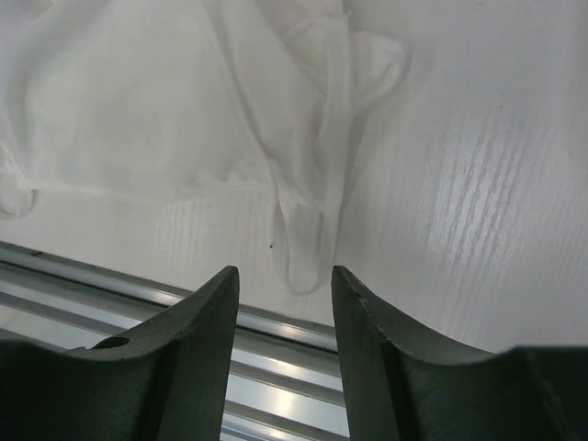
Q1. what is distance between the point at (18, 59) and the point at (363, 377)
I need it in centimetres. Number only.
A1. 19.2

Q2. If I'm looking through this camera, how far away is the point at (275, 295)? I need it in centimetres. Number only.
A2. 21.2

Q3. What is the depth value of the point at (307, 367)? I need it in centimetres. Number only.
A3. 21.7

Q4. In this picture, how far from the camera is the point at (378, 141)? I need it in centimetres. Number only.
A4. 18.1

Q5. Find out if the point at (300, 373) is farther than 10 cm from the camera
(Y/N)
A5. Y

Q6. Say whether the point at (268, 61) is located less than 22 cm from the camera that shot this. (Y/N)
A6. Y

